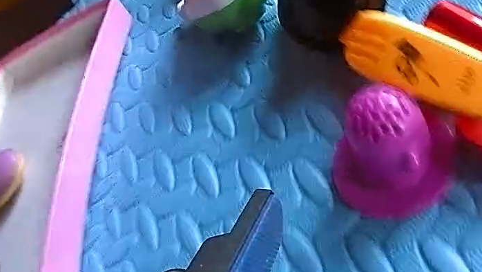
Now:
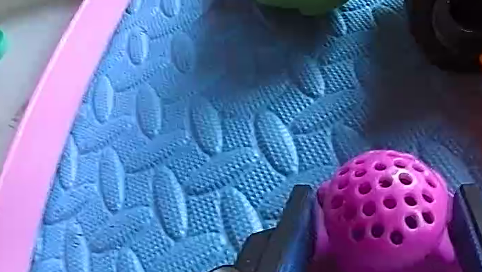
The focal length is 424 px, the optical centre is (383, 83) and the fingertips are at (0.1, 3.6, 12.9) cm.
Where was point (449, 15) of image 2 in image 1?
[308, 16]
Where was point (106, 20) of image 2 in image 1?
[109, 67]
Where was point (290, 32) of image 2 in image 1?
[227, 46]
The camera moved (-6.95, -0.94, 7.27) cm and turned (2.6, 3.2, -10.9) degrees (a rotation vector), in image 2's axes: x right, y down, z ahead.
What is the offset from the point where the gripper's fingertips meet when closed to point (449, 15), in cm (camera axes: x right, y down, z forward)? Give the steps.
In image 1: (308, 16)
Lens distortion: small
Corrected for the turn = (308, 16) rotated by (-2.6, -3.2, 10.9) degrees = (296, 20)
Parallax in x = 296 - 449 = -153 px
Pixels from centre = 296 - 383 = -87 px
Depth = (focal length * move right - pixels from centre * move ahead) / parallax = (424 * (-6.95) - (-87) * 7.27) / (-153) = (-2946.8 - (-632.49)) / (-153) = -2314.31 / (-153) = 15.1 cm
Right of the camera = (x - centre x) * depth / focal length = (449 - 383) * 15.1 / 424 = 2.4 cm
Down from the camera = (y - centre y) * depth / focal length = (15 - 83) * 15.1 / 424 = -2.4 cm
Offset = (right, down, depth) - fingertips = (2.4, -2.4, 15.1) - (0.1, 3.6, 12.9) = (2.3, -6.0, 2.2) cm
Between the fingers? no
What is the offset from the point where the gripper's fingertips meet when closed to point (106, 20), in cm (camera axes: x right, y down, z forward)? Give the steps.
In image 1: (109, 67)
Lens distortion: too large to triangulate
Estimated depth ≈ 18.9 cm
Right of the camera ≈ -14.7 cm
Down from the camera ≈ -3.3 cm
Offset = (right, down, depth) - fingertips = (-14.7, -3.3, 18.9) - (0.1, 3.6, 12.9) = (-14.8, -6.9, 6.0) cm
Between the fingers? no
